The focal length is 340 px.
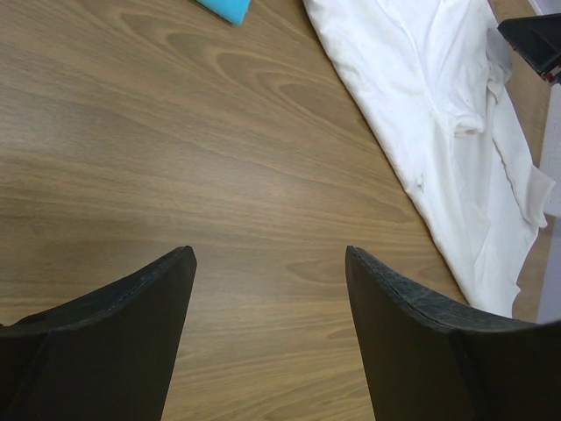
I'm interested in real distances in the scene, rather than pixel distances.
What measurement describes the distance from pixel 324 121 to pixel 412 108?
0.120m

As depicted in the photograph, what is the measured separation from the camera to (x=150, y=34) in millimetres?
210

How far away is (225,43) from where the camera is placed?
0.241m

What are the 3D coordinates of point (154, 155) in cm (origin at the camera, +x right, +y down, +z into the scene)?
(-8.3, -3.8, 22.0)

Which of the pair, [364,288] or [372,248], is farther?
[372,248]

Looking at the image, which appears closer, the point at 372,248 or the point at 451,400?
the point at 451,400

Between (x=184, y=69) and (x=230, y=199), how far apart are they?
0.307 ft

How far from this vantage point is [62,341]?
6.3cm

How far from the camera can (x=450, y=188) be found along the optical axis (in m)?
0.429

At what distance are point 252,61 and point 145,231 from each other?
0.145 m

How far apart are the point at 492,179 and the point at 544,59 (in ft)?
0.598

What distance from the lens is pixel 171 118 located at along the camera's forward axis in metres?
0.224

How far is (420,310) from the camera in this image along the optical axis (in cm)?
7.9

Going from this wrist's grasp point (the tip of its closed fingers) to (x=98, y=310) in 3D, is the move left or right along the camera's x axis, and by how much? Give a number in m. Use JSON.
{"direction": "left", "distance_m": 0.038}

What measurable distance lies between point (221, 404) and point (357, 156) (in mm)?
251

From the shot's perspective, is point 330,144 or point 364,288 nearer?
point 364,288

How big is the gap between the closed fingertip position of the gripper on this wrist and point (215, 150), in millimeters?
122

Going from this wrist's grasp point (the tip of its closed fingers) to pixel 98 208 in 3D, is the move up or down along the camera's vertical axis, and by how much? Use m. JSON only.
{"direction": "up", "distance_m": 0.021}

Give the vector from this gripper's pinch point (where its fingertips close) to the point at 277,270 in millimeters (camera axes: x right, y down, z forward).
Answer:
(1, 30, 142)

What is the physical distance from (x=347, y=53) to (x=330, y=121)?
0.060 m

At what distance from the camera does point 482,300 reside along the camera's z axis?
0.548 metres

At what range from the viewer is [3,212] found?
0.581 ft

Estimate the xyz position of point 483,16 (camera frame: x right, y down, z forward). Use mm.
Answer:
(249, -247, 421)

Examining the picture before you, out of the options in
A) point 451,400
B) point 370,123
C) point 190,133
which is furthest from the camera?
point 370,123

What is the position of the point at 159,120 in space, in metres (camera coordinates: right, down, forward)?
(-0.080, -0.061, 0.220)

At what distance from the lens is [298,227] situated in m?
0.301

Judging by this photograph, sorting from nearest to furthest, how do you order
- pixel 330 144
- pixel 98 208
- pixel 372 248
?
pixel 98 208 → pixel 330 144 → pixel 372 248
